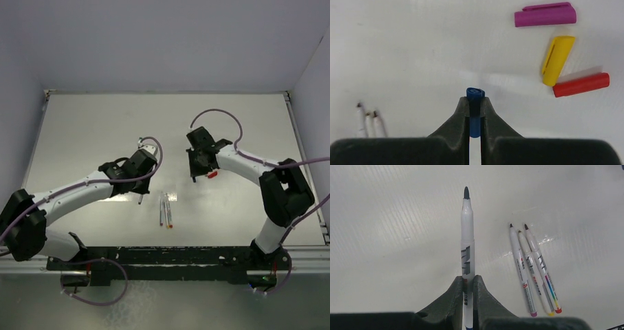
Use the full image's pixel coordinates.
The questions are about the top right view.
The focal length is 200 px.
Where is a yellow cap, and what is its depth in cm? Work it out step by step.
Pixel: (557, 59)
Opposite edges: (544, 83), (565, 35)
Apparent size = √((565 - 544)² + (83 - 35)²) = 52 px
True size ≈ 4.1 cm
Depth = focal length · true size / apparent size = 200 · 4.1 / 52 = 15.8 cm
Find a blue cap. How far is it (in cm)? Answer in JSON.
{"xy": [474, 95], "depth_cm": 13.8}
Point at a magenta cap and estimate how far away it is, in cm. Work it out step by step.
Pixel: (545, 14)
Opposite edges: (514, 17), (576, 12)
Apparent size = √((576 - 514)² + (17 - 12)²) = 62 px
True size ≈ 4.1 cm
Depth = focal length · true size / apparent size = 200 · 4.1 / 62 = 13.2 cm
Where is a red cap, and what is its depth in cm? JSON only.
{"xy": [580, 84], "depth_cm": 15.8}
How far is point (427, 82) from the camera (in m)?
0.184
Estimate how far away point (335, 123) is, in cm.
22.4
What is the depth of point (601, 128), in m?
0.184
